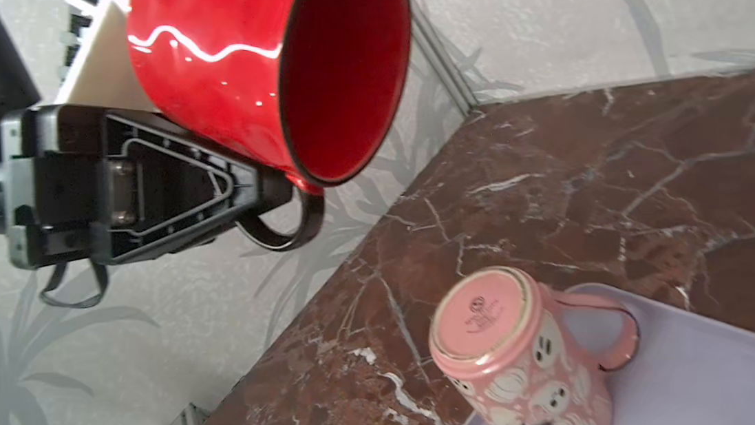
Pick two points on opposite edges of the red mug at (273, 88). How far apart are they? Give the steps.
Actual span ≈ 10.9 cm
Endpoints: (143, 88), (402, 88)
Span in pixels = 402 - 143 = 259 px
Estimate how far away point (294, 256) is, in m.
0.84
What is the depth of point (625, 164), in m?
0.52
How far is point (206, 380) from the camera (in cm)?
77.9
